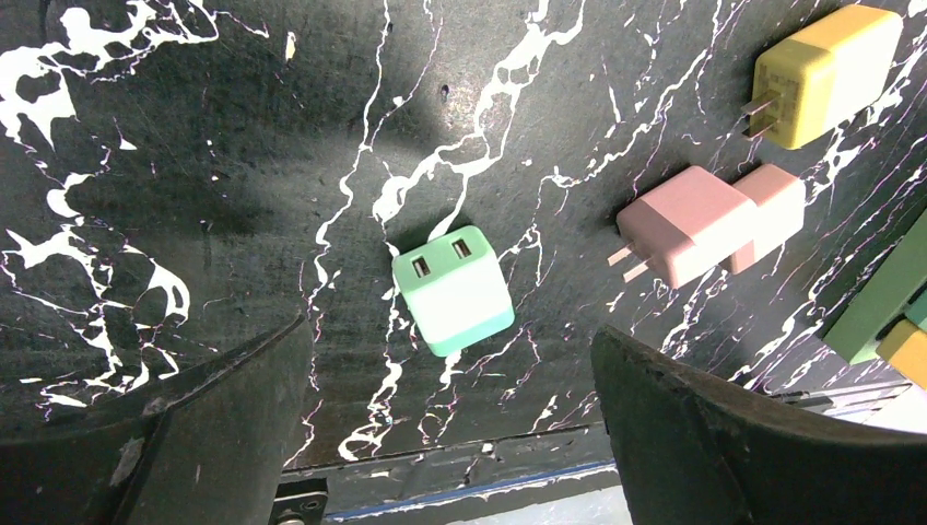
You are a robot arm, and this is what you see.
What displacement of the yellow-ended block @ column 902, row 347, in camera-frame left/right, up/down and forward/back, would make it coincide with the yellow plug @ column 822, row 70?
Options: right 9 inches, down 6 inches and back 8 inches | left 9 inches, down 6 inches and back 8 inches | right 9 inches, up 6 inches and back 8 inches | left 9 inches, up 6 inches and back 8 inches
left 9 inches, up 6 inches and back 8 inches

Which horizontal direction in the frame leads the mint USB plug @ column 448, row 278 to the yellow plug @ column 822, row 70?
Options: left | right
right

The yellow-ended block @ column 902, row 347 is staying where it is; to get the mint USB plug @ column 448, row 278 there, must it go farther from the camera or closer to it?
Options: farther | closer
farther

To be placed on the mint USB plug @ column 448, row 278, does the yellow plug @ column 822, row 70 have to go down or up in the frame?
Options: down | up
down

